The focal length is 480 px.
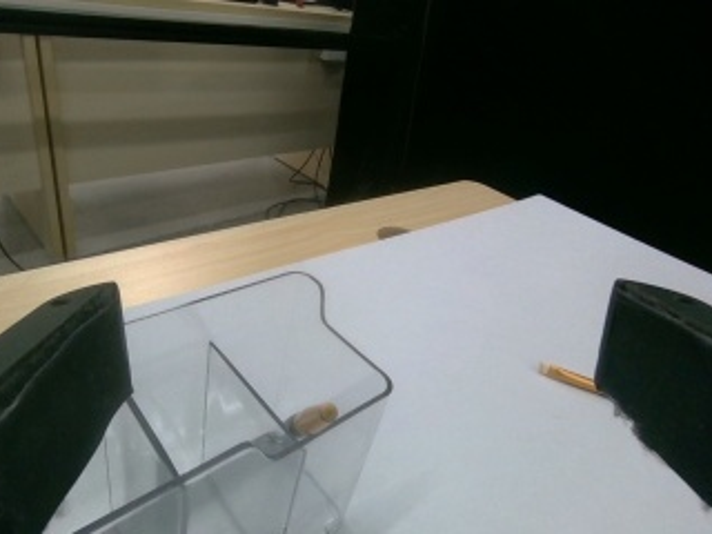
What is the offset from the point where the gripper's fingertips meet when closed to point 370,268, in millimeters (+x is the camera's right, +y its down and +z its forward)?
(12, -6, 300)

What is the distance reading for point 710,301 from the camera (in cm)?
49.0

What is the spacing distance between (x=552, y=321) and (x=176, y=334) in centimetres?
32.3

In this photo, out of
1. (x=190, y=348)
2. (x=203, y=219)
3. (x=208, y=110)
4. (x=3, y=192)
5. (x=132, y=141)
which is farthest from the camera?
(x=203, y=219)

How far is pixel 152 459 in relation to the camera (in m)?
0.12

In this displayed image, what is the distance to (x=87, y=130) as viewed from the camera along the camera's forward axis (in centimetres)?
124.8

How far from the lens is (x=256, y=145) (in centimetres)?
169.9

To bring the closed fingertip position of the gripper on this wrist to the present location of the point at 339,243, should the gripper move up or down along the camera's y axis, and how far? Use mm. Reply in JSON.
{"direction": "up", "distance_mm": 30}

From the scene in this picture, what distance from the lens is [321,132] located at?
1900 mm

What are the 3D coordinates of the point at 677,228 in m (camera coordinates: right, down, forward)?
(0.700, -0.085, 1.115)

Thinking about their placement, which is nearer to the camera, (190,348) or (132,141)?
(190,348)

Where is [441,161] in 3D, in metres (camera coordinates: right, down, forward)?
(0.260, -0.326, 1.517)

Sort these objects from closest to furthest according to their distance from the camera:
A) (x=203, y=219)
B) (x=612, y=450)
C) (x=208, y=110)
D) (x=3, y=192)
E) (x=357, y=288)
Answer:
1. (x=612, y=450)
2. (x=357, y=288)
3. (x=3, y=192)
4. (x=208, y=110)
5. (x=203, y=219)

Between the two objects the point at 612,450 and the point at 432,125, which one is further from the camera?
the point at 432,125

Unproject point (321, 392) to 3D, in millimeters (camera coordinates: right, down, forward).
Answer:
(-14, 51, 196)

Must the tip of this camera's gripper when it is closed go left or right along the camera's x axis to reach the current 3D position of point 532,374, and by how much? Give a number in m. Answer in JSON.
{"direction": "right", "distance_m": 0.119}

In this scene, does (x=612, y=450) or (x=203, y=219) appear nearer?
(x=612, y=450)

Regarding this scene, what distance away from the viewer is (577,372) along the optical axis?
0.35 m

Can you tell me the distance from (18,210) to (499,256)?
1.51 meters

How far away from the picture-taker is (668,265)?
54.1 cm

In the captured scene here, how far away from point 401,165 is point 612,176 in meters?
0.63

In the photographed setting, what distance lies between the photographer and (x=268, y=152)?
69.01 inches

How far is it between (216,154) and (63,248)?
0.57 metres

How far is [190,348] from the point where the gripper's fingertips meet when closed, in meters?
0.09

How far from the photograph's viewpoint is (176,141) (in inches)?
57.51

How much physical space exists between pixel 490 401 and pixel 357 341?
92 millimetres

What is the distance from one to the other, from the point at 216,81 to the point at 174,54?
163mm
